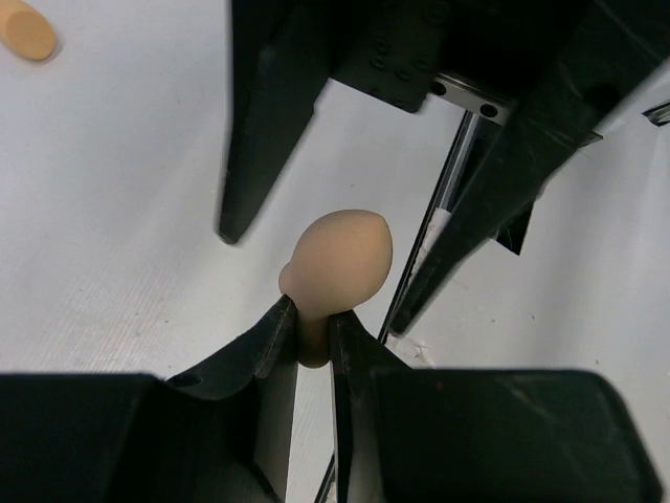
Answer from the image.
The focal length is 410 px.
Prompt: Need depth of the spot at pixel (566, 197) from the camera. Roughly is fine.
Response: Around 0.56 meters.

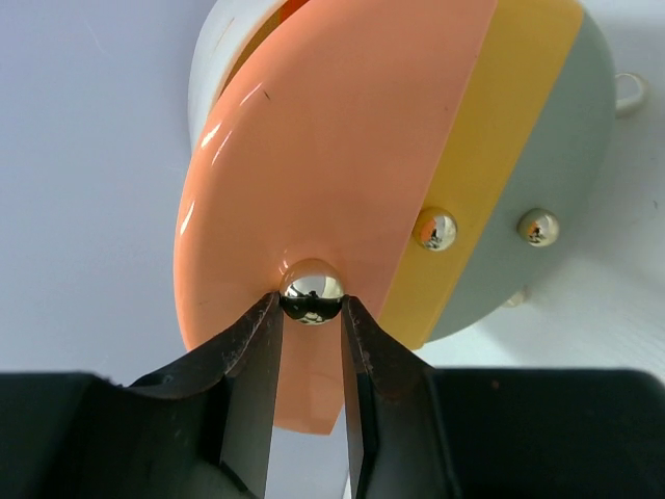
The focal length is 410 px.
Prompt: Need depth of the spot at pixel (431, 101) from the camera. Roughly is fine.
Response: Around 0.13 meters.

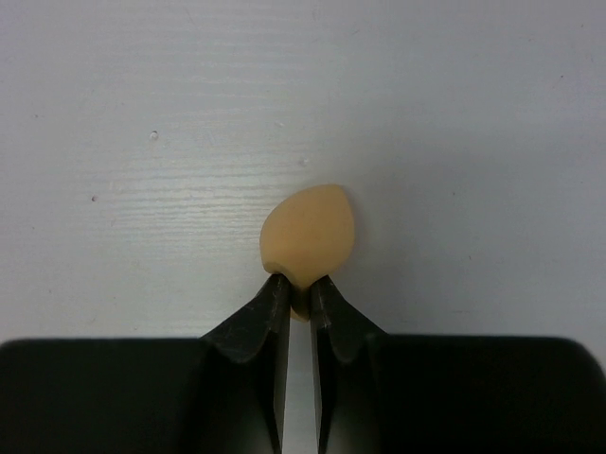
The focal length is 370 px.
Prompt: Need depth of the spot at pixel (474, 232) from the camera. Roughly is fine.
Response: Around 0.16 meters.

